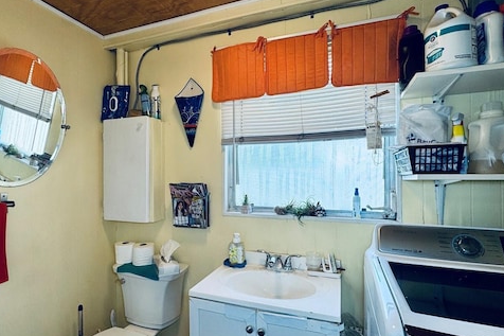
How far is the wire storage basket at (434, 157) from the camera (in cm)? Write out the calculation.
Edges: (394, 159), (465, 157)
Actual size ≈ 27.5 cm
Size in the image = √((465 - 394)² + (159 - 157)²) = 71 px
Focal length ≈ 280 px
Distance from the camera = focal length · actual size / size in the image = 280 · 27.5 / 71 = 108.5 cm
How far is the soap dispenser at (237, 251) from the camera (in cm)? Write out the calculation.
Edges: (234, 232), (238, 266)
Actual size ≈ 19.8 cm
Size in the image = √((238 - 234)² + (266 - 232)²) = 34 px
Distance from the camera = focal length · actual size / size in the image = 280 · 19.8 / 34 = 163.1 cm
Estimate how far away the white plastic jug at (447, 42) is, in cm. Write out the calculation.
Edges: (446, 4), (446, 69)
Actual size ≈ 24.1 cm
Size in the image = 69 - 4 = 65 px
Distance from the camera = focal length · actual size / size in the image = 280 · 24.1 / 65 = 103.8 cm
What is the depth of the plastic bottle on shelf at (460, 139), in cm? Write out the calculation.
Edges: (458, 112), (461, 173)
Actual size ≈ 23.2 cm
Size in the image = √((461 - 458)² + (173 - 112)²) = 61 px
Distance from the camera = focal length · actual size / size in the image = 280 · 23.2 / 61 = 106.5 cm
